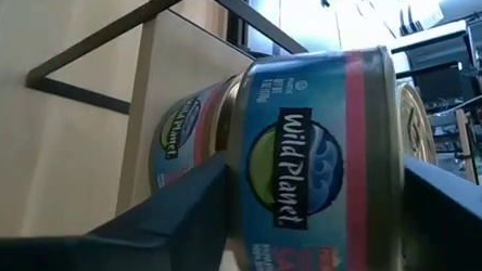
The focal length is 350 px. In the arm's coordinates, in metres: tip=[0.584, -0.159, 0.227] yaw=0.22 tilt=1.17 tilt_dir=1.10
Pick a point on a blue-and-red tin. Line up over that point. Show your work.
Blue-and-red tin: at (322, 168)
Where the gripper would land: (3, 211)
Gap right in the picture ≈ -0.020 m, ignoring height (the point only appears right of the landing spot because of the viewpoint)
Gap up in the picture ≈ -0.008 m, ignoring height (the point only appears above the landing spot because of the viewpoint)
Picture right, in the arm's axes = (cos(yaw), sin(yaw)) = (cos(0.22), sin(0.22)) = (0.976, 0.218)
Picture up, in the arm's axes = (-sin(yaw), cos(yaw)) = (-0.218, 0.976)
Move = gap right × picture right + gap up × picture up = -0.020 × (0.976, 0.218) + (-0.008) × (-0.218, 0.976) = (-0.018, -0.012) m
New position = tip + move = (0.584, -0.159) + (-0.018, -0.012) = (0.566, -0.171) m
Length of the move = √((-0.018)² + (-0.012)²) = 0.022 m
Lined up to begin with (within 0.02 m)? 0.022 ≥ 0.02, so no
